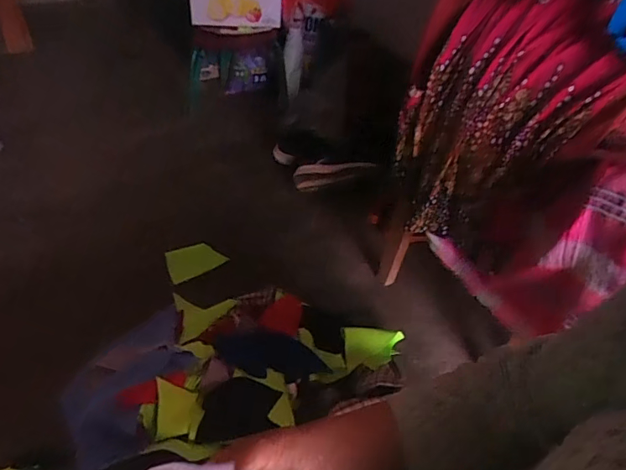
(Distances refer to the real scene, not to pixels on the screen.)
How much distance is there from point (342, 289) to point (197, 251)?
401mm

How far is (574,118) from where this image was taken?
0.631 meters

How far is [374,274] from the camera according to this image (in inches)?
48.57

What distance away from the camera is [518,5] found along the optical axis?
0.697 meters

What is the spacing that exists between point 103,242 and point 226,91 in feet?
3.416

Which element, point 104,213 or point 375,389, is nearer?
point 375,389

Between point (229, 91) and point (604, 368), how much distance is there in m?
2.134

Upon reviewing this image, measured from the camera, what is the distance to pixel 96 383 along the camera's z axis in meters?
0.885

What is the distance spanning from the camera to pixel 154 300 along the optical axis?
5.488 ft

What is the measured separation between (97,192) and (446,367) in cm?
123.4

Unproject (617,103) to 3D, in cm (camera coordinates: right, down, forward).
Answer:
(38.6, -16.7, 59.5)

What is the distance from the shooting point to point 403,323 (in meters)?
1.099

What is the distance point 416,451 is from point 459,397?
0.059m

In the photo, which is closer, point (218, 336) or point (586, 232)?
point (586, 232)

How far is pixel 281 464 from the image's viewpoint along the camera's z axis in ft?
1.167

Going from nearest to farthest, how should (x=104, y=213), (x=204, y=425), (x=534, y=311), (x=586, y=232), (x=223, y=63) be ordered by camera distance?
(x=586, y=232)
(x=534, y=311)
(x=204, y=425)
(x=104, y=213)
(x=223, y=63)

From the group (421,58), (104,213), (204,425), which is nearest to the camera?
(204,425)

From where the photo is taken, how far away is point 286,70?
2292mm

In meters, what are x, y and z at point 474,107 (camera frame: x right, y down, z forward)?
(0.257, -0.203, 0.745)

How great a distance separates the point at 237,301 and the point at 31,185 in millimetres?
737

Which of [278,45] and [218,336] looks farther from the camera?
[278,45]

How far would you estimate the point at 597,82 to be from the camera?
620mm

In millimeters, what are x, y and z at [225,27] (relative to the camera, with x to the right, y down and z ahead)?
(-335, -793, 1790)
